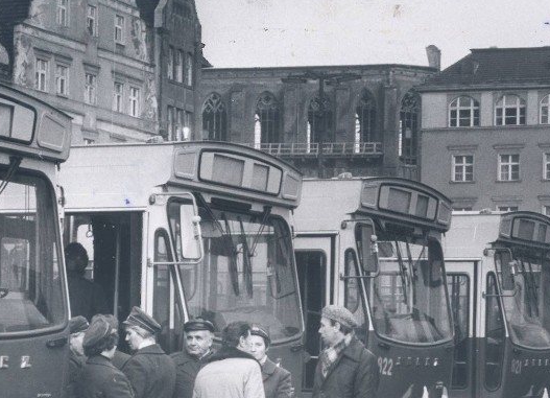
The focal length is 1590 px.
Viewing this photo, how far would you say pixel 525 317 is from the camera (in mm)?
18921

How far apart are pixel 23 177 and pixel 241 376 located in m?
1.90

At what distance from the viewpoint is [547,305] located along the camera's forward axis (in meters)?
19.5

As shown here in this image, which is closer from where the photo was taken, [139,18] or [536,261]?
[536,261]

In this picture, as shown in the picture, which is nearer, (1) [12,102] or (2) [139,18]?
(1) [12,102]

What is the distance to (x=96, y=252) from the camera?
12.8 metres

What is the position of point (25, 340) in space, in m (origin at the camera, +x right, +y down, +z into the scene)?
(-1.55, 0.87, 9.81)

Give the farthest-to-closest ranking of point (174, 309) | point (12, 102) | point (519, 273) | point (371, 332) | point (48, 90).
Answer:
point (48, 90) > point (519, 273) > point (371, 332) > point (174, 309) > point (12, 102)

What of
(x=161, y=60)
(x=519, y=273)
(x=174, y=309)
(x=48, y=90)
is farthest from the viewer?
(x=161, y=60)

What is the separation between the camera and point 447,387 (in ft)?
53.7

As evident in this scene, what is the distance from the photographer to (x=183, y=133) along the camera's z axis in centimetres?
1370

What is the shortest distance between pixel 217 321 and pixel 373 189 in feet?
11.0

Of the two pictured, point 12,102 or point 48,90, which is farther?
point 48,90

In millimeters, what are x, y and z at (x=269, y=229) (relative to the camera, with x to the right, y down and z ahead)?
(-45, 262, 13785)

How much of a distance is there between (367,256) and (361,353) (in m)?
4.58

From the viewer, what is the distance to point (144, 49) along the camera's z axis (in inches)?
2491

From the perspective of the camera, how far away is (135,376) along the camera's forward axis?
34.3 ft

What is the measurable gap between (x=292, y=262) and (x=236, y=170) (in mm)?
1113

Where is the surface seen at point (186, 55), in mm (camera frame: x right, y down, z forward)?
(-3913, -6308, 70116)

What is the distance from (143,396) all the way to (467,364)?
27.5 ft

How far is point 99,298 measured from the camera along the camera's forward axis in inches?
498

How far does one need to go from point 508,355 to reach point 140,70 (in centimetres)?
4610

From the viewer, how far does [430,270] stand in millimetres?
16445
